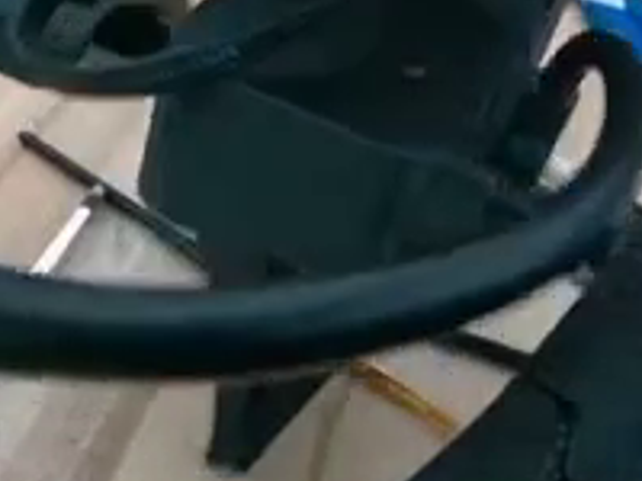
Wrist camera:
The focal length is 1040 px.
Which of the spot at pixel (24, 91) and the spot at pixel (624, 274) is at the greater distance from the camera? the spot at pixel (24, 91)
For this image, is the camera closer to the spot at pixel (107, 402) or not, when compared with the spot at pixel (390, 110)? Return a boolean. false
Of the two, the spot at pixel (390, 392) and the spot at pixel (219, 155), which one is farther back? the spot at pixel (390, 392)
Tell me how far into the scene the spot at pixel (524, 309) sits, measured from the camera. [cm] 31.0 cm
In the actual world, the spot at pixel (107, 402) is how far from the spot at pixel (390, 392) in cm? 7.1 cm
